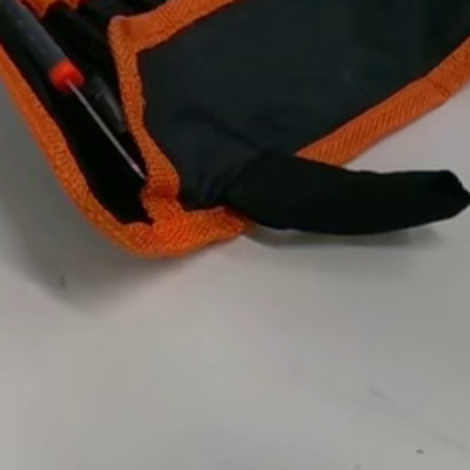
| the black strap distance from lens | 0.19 m |
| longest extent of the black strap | 0.06 m |
